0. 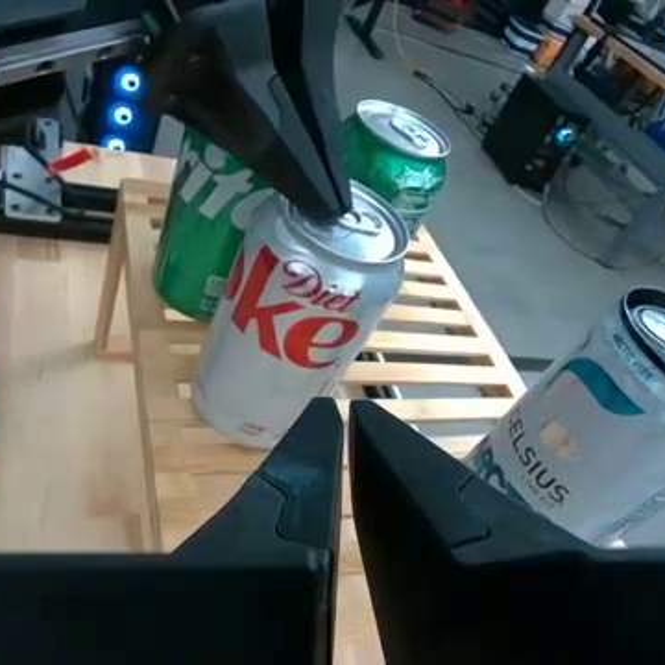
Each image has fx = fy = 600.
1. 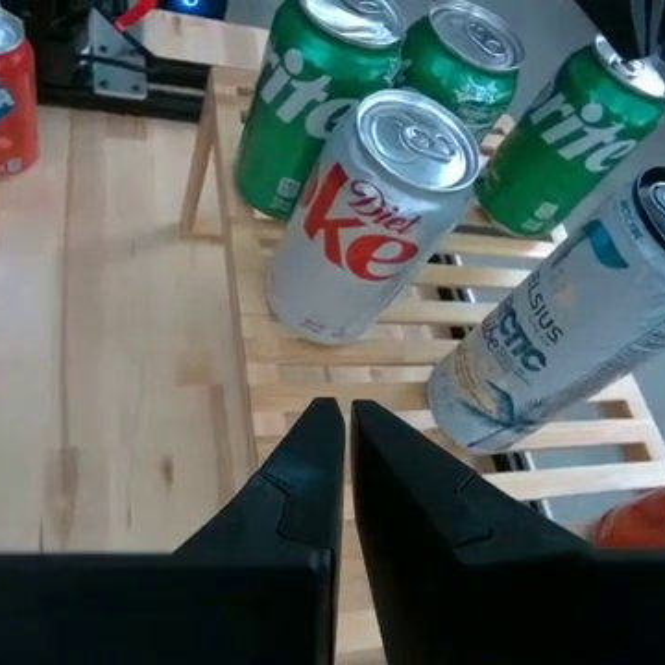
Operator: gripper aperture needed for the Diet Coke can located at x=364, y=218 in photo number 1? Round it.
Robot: 6 cm
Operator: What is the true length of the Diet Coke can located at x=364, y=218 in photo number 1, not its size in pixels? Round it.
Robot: 13 cm
